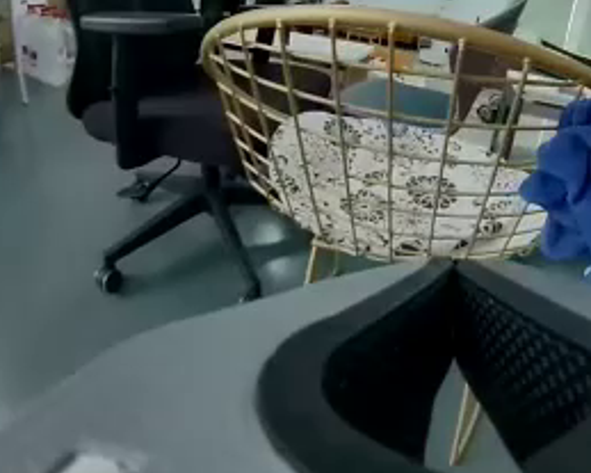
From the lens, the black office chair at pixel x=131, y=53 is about 57cm away.
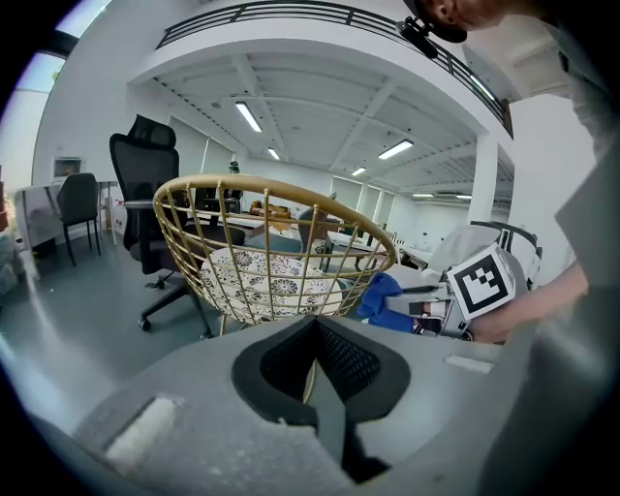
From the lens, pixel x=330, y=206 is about 12cm away.
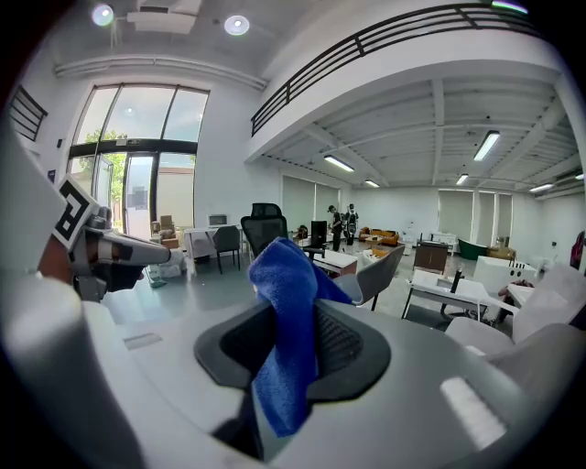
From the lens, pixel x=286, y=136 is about 206cm away.
